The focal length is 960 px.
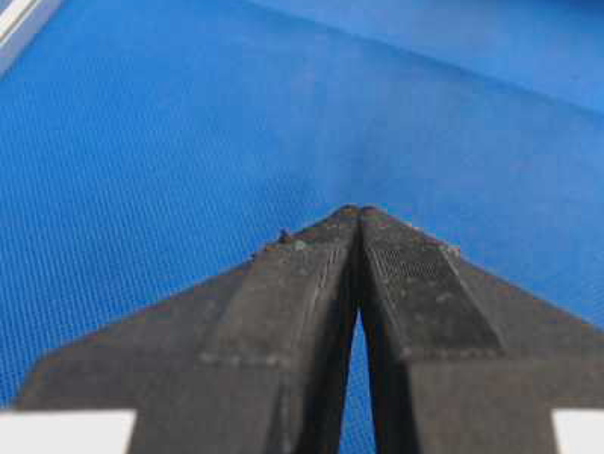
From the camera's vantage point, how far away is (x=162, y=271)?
24.2 cm

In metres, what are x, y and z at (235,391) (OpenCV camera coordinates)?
(-0.005, 0.012, 0.072)

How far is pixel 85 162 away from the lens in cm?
26.1

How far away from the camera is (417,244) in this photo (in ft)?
0.412

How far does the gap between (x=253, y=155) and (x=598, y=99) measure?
0.338 feet

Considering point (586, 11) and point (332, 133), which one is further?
point (586, 11)

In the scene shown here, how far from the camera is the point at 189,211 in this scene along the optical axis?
25.3 centimetres

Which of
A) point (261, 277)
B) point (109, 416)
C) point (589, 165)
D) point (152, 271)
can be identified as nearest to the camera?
point (109, 416)

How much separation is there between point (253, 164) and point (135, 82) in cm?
4.6

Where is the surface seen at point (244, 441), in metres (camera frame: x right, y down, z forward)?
(-0.004, 0.015, 0.067)

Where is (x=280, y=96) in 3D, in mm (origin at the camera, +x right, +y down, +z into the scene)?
(-6, -38, 277)

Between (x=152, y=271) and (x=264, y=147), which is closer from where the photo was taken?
(x=152, y=271)

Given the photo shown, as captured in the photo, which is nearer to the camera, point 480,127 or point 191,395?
point 191,395

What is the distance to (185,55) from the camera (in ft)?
0.937

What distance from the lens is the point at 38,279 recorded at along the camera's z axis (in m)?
0.240

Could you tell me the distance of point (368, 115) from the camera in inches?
10.75

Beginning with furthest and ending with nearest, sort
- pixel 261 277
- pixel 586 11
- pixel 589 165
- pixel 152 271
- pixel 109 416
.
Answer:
pixel 586 11, pixel 589 165, pixel 152 271, pixel 261 277, pixel 109 416

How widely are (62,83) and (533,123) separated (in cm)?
13.5

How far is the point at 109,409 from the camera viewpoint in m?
0.071

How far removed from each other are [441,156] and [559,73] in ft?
0.168

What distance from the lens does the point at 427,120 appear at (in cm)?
27.3

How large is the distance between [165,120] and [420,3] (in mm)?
91

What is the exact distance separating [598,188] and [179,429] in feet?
0.697
